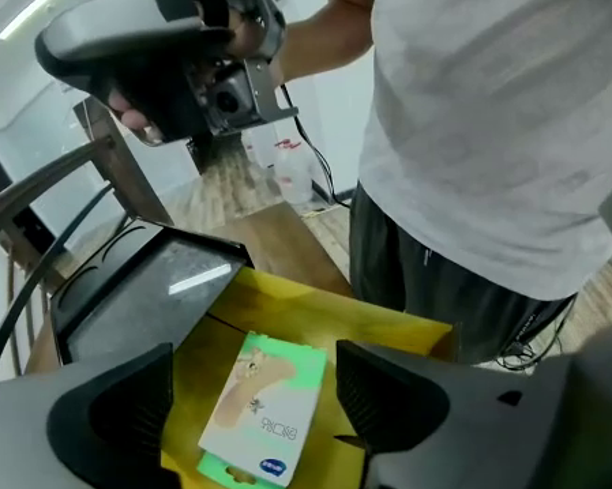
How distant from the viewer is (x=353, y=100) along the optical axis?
3.868ft

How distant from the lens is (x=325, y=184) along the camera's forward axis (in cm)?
158.8

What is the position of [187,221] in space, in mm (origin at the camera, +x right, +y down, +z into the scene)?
(-1296, -265, 2009)

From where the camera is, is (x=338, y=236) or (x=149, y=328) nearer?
(x=149, y=328)

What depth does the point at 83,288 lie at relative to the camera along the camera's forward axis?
0.148 m

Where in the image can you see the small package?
(266, 417)

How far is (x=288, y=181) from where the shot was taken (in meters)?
1.638

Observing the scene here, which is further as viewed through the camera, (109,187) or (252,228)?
(109,187)

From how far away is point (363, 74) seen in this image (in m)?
1.080

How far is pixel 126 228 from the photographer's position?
0.758 ft

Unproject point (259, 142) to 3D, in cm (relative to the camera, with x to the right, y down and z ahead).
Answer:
(-51.4, -123.1, 226.6)

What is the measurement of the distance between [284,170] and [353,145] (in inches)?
21.79

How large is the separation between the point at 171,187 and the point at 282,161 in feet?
8.286

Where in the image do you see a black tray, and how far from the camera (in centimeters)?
(145,293), 15.3 centimeters

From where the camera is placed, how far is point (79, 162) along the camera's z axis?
47.1cm

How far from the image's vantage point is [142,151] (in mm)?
2396

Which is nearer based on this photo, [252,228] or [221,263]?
[221,263]

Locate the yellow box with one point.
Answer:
(385,324)

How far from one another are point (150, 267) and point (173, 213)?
2.612 metres

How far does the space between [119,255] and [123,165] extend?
3.887 feet
